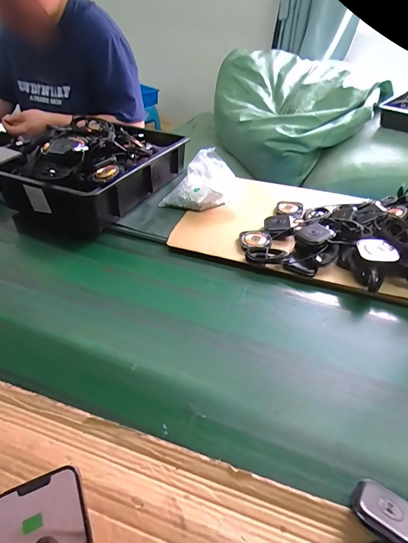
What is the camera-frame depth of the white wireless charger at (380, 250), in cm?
55.7
